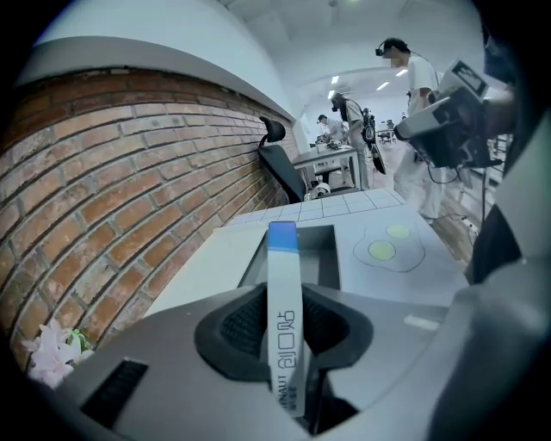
> What's the distance to the open box at <322, 255> from the camera position?
222 millimetres
> Camera distance of the spot at <255, 100>?
857 millimetres
> What distance separates the spot at <259, 170> from the camera?
859 millimetres
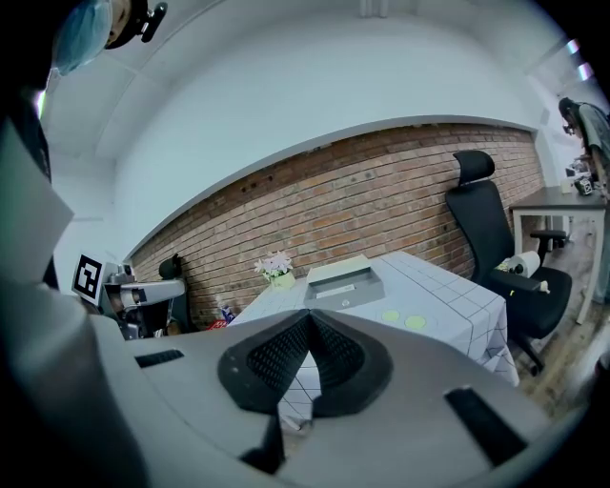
> What's the distance to the spot at <206, 182> from the camera position?
752 millimetres
> Camera distance of the open box at <344, 283>?
536 millimetres
> What distance separates the spot at <374, 222> from the camera?
751 millimetres
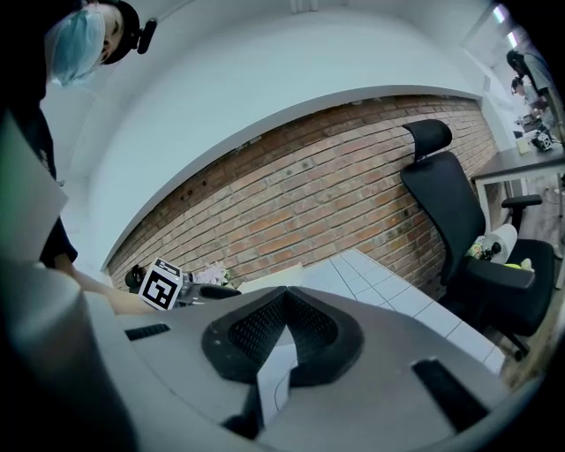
> What's the distance to the brick wall at <309, 191> from the camera position?
611 millimetres
> Camera distance of the spot at <214, 175>?
675 millimetres
> What distance separates the spot at <280, 185> from the camera?
629 millimetres
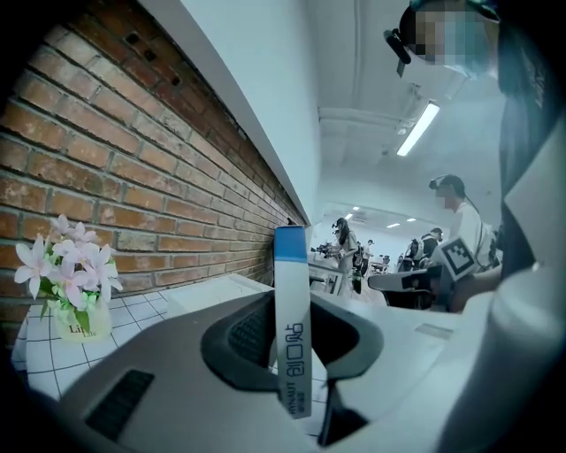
> What's the distance to the bandage box at <291, 264> from the camera position?
86 millimetres
> Camera distance of the spot at <379, 181>?
2729 millimetres
> What distance separates the spot at <320, 268> from the camera?
1695 millimetres
